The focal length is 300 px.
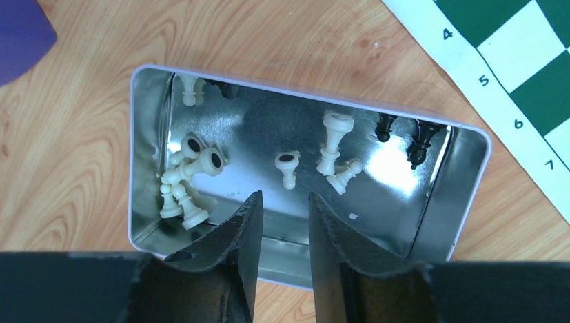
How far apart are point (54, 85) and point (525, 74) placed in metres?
0.316

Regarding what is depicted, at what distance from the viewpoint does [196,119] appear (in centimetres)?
21.0

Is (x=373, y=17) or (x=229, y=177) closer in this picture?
(x=373, y=17)

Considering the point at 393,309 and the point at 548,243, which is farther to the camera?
the point at 548,243

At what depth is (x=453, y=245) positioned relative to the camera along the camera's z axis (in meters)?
0.163

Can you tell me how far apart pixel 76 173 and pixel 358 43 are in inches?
9.13

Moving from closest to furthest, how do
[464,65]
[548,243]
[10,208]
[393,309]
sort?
[393,309] < [464,65] < [548,243] < [10,208]

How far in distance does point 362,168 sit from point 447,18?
0.104m

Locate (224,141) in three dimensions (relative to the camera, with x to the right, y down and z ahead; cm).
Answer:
(-4.3, -1.4, 21.3)

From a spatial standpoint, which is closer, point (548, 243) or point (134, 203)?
point (134, 203)

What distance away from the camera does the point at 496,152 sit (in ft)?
0.637

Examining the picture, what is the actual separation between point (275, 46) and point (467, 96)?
0.126m

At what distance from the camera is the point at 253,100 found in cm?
20.2

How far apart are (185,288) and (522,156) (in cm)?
22.7

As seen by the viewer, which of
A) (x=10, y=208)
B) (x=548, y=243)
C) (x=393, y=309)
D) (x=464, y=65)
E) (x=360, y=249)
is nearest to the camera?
(x=393, y=309)

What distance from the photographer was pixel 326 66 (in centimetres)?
19.1

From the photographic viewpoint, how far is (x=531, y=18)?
0.169m

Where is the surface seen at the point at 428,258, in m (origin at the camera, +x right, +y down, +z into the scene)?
(0.092, 0.062, 0.189)

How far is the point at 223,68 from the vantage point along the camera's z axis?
0.654 ft

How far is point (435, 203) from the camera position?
0.197 m

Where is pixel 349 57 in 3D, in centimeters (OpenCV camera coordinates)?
(4.1, -6.6, 18.8)

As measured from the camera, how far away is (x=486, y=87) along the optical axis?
0.598ft

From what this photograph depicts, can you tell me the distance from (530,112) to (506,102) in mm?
17
